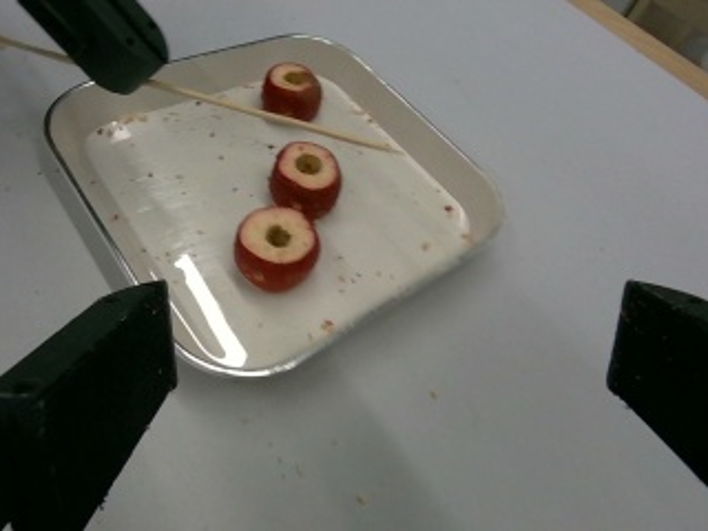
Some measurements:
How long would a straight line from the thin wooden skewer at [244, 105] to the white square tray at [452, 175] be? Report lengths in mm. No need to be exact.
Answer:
106
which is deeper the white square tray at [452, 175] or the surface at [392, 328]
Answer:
white square tray at [452, 175]
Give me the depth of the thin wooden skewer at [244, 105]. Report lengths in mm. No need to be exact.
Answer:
232
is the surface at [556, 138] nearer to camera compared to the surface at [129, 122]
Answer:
No
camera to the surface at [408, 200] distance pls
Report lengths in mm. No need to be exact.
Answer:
218
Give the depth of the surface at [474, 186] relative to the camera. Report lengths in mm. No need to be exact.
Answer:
217
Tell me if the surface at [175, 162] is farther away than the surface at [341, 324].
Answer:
Yes
